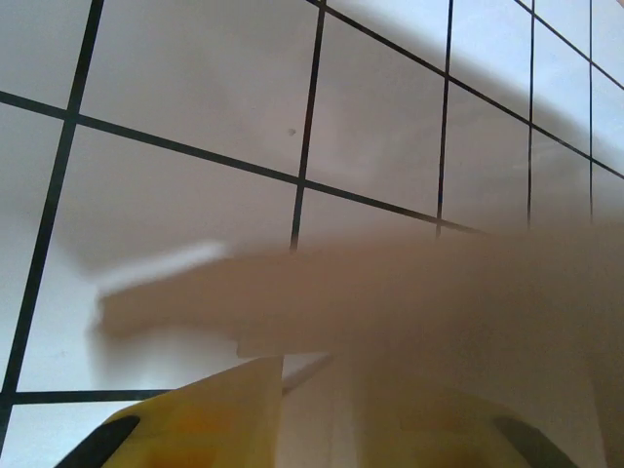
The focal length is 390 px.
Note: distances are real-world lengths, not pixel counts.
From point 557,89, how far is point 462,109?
0.452 ft

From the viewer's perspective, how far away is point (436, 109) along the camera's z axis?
249 millimetres

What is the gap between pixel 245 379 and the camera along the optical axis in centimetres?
8.2

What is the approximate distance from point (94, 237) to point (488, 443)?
5.54 inches

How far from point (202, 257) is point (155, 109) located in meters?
0.064

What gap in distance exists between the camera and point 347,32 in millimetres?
215

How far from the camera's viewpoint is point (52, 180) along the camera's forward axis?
5.41 inches

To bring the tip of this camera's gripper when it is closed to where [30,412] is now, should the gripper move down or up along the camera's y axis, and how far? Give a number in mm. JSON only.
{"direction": "down", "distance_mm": 25}

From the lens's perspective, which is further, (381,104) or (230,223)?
(381,104)

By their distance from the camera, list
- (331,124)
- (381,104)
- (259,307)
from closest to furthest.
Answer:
(259,307) → (331,124) → (381,104)

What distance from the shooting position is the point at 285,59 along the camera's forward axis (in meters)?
0.192

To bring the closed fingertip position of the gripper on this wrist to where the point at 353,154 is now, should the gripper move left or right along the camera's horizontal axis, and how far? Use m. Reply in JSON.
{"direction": "right", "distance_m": 0.022}

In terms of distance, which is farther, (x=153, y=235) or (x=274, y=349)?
(x=274, y=349)

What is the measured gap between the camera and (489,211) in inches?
10.58

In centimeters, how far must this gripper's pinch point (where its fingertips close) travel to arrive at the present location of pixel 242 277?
8.6

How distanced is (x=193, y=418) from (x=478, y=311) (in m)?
0.217

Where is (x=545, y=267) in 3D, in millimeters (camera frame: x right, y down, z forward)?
(179, 24, 291)

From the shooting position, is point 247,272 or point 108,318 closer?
point 108,318

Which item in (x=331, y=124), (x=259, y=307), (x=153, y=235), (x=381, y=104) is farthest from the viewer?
(x=381, y=104)

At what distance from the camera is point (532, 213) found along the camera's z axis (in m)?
0.297

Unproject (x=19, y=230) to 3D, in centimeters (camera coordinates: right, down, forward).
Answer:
(-10.0, -0.2, 13.2)

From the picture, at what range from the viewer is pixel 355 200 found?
0.682ft

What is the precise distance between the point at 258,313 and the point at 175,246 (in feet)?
0.155

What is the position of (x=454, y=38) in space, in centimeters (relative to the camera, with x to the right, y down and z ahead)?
(10.0, -13.7, 26.5)

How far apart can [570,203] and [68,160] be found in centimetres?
36.5

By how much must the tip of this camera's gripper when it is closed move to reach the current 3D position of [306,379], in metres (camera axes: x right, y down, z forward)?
(-0.003, 0.034, 0.088)

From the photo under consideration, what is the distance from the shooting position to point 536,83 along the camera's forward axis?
12.44 inches
